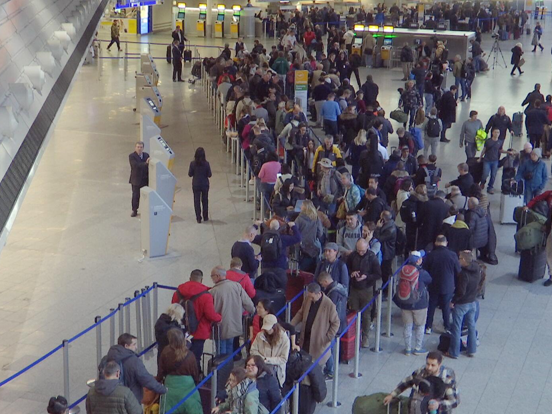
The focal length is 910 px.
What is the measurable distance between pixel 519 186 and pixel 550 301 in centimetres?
326

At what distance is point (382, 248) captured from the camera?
11.3 m

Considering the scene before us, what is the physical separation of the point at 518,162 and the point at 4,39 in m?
8.32

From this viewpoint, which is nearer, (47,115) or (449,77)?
(47,115)

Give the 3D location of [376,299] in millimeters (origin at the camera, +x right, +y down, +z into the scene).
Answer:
(1190, 1101, 10770)

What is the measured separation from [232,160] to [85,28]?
5.21 m

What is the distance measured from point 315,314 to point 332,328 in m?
0.22

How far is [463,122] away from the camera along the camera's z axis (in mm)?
22998

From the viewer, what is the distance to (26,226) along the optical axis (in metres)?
14.6

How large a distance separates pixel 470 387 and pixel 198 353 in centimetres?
278

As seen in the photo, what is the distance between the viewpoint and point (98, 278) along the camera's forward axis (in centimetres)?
1229

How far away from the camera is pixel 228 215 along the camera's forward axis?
15.5m

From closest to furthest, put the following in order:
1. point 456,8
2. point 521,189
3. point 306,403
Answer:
point 306,403 < point 521,189 < point 456,8

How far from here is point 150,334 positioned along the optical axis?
10.3m

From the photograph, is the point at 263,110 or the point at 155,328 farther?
the point at 263,110

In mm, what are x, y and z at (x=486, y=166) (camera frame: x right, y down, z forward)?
(3656, -708, 15808)

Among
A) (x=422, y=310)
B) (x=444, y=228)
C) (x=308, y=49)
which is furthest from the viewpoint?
(x=308, y=49)

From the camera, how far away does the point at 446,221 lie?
1181 centimetres

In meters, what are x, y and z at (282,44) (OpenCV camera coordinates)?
(0.22, -5.63, 31.49)

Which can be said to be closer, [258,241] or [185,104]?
[258,241]

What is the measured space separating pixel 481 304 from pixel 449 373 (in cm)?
452

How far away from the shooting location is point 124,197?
16.5 meters

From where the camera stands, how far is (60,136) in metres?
21.7
